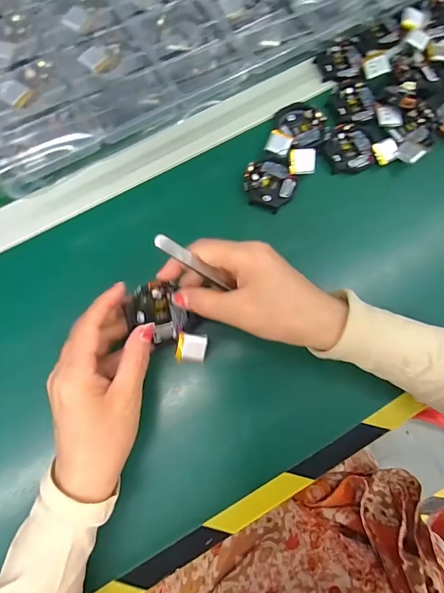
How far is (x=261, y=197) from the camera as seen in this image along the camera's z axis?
14.00 inches

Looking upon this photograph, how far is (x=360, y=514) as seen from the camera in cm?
42.6

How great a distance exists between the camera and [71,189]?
0.358 metres

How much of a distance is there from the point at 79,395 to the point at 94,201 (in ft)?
0.655

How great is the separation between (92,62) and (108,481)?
1.127ft

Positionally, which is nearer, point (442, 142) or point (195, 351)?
point (195, 351)

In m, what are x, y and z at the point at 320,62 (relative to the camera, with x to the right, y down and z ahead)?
(0.102, -0.244, 0.383)

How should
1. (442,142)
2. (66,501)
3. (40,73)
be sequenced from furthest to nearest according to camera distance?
1. (442,142)
2. (40,73)
3. (66,501)

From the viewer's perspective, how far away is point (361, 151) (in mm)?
363

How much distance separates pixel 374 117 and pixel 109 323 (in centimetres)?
31.7

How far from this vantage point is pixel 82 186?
0.359 metres

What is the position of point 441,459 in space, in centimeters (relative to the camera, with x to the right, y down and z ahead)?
(59.2, 43.7, 103.2)

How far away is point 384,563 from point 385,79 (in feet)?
1.568

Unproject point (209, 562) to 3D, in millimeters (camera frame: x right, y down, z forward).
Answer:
(-14, 287, 418)

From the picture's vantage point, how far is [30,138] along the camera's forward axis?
0.338 metres

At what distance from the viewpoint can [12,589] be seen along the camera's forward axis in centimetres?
23.5

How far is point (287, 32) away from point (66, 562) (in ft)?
1.519

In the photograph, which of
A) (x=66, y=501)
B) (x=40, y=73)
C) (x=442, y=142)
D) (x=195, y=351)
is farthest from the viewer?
(x=442, y=142)

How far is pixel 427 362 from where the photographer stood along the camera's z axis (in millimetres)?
263

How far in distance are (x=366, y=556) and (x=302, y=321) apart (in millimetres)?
292

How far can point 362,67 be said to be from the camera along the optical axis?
37.3cm

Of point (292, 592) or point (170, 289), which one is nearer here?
point (170, 289)

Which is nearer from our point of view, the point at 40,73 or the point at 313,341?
the point at 313,341
